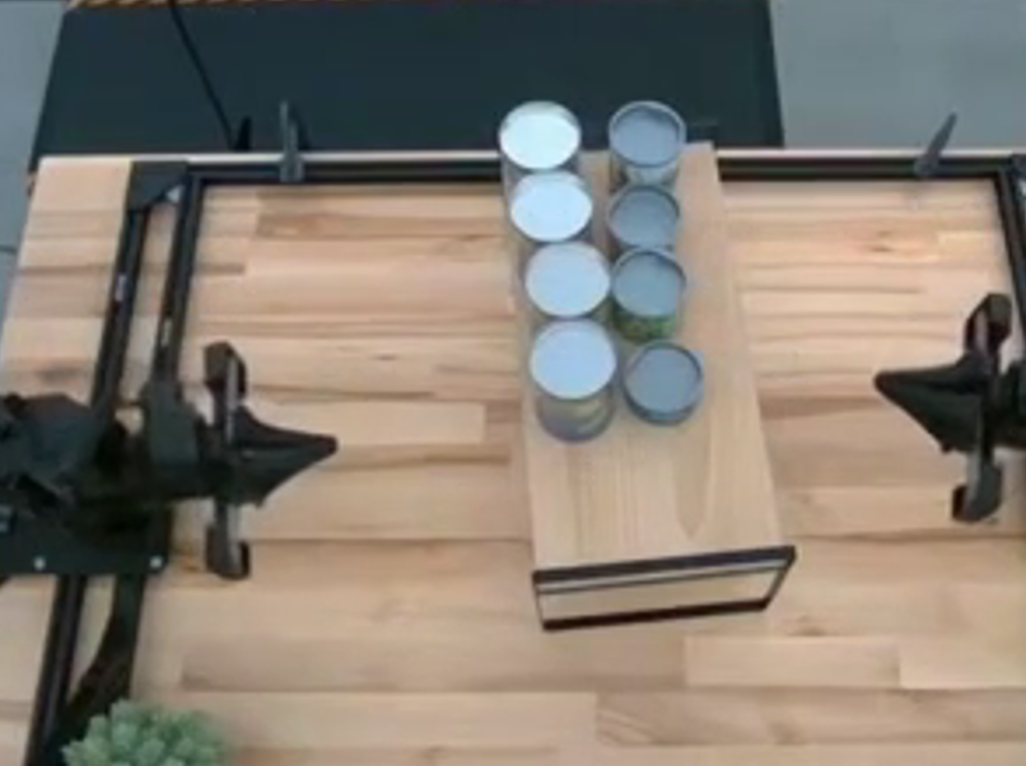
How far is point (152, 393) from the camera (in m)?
0.82
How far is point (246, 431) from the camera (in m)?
0.85
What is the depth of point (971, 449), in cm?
85.6
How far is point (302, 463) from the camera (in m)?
0.87
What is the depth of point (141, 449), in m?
0.84
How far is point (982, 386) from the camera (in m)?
0.87
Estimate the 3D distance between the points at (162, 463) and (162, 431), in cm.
2.3
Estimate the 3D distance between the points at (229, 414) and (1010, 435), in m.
0.60
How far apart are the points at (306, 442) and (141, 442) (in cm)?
12.2
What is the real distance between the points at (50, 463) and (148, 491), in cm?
9.0
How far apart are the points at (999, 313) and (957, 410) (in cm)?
9.2
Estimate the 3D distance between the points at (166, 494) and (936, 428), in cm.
59.7
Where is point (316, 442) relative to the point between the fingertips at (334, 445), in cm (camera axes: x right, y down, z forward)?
-1.2, -0.3, -0.7
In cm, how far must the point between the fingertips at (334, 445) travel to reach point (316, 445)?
1.4
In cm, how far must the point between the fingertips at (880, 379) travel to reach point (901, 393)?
2.0
